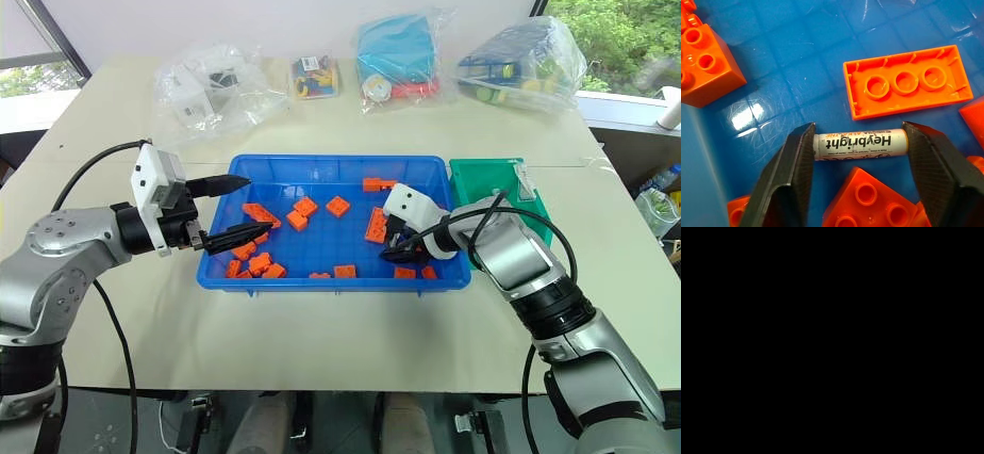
* **camera proximity point x=799, y=13 vs the battery at x=860, y=146:** the battery at x=860, y=146
* **point x=814, y=72 camera range:** 0.12 m
* **camera range to point x=838, y=195:** 0.10 m
* **distance from camera to point x=743, y=83:** 0.11 m
* **point x=746, y=154 camera depth:** 0.11 m
